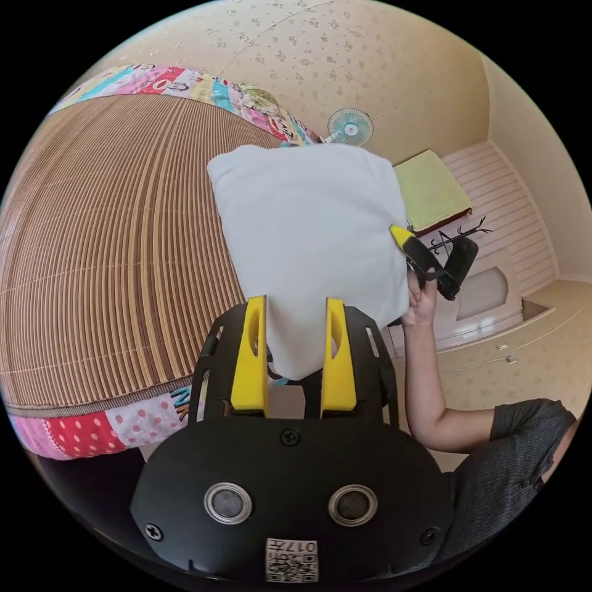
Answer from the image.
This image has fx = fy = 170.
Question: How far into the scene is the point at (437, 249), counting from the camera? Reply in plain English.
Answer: I'd estimate 2065 millimeters.

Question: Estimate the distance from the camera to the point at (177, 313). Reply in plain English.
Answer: 196 millimeters from the camera.

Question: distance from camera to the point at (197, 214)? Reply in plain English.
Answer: 253 millimeters from the camera.

